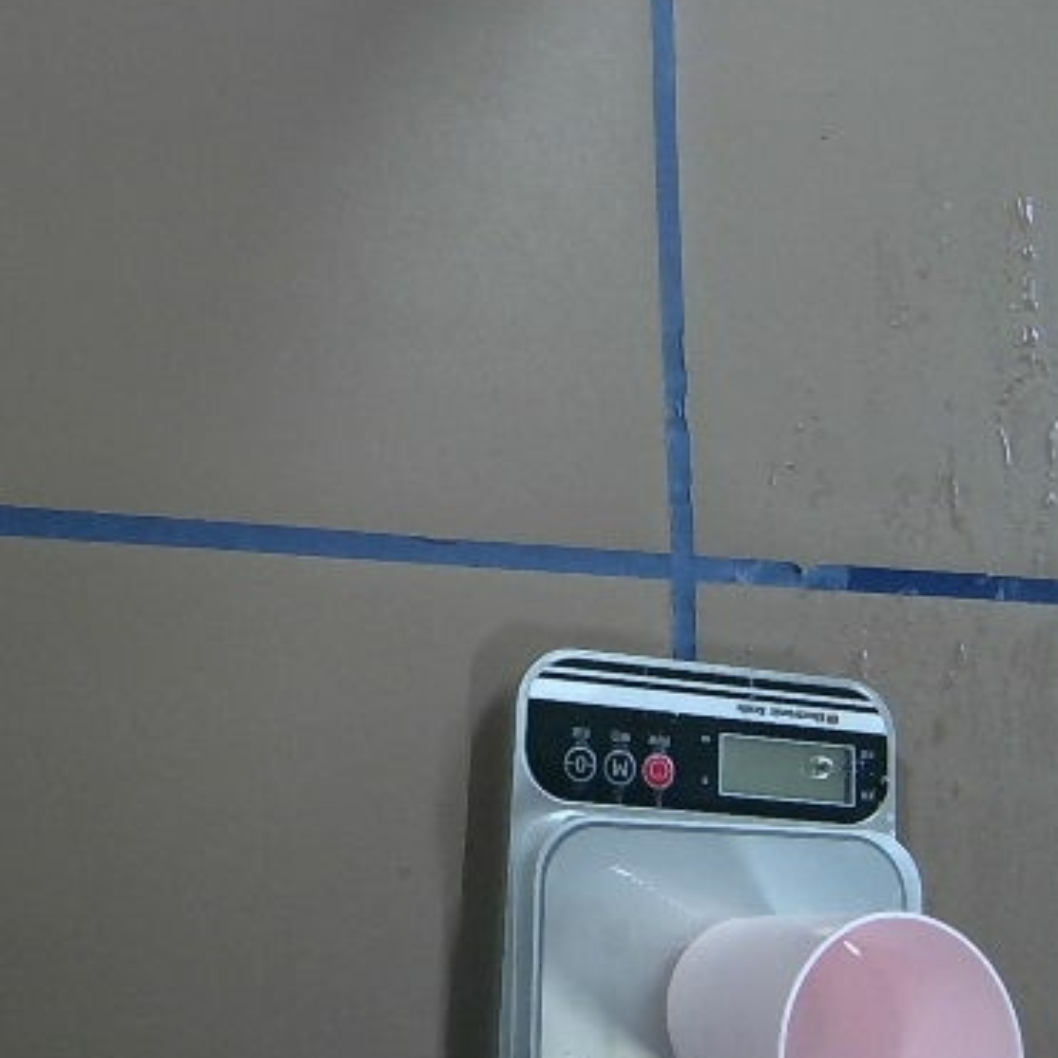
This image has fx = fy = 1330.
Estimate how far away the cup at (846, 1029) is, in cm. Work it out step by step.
Actual span ≈ 10.0 cm
Opposite edges: (668, 1029), (1016, 1029)
Span in pixels = 1016 − 668 = 348 px
Depth = focal length × actual span ÷ span in pixels = 1330 × 10.0 ÷ 348 = 38.2 cm
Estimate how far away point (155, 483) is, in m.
0.45
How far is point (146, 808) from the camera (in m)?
0.43
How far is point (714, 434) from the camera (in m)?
0.52
